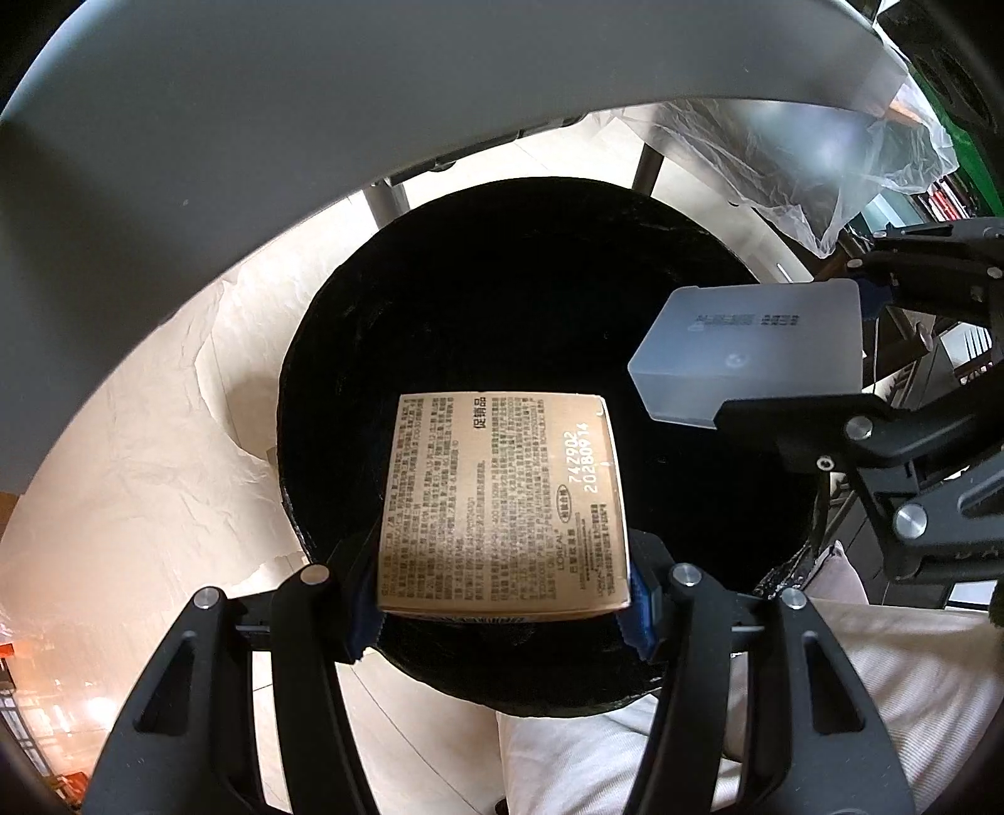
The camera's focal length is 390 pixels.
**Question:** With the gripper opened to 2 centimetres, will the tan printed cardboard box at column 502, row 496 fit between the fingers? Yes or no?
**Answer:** No.

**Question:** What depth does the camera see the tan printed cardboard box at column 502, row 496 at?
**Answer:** Approximately 0.082 metres.

